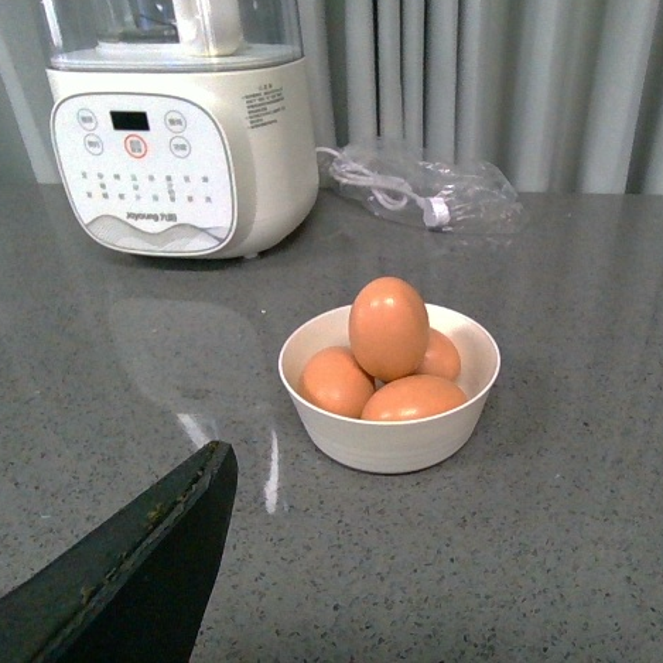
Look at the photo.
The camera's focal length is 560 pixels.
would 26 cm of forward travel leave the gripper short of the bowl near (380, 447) no
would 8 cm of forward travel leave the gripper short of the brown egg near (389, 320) yes
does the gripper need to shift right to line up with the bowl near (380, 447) no
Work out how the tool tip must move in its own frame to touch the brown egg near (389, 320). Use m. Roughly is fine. Move the gripper 0.02 m to the left, 0.07 m down and 0.17 m forward.
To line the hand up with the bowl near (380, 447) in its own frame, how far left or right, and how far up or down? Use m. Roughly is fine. To line the gripper up with the bowl near (380, 447) in its own frame, it should move 0.02 m to the left and 0.11 m down.
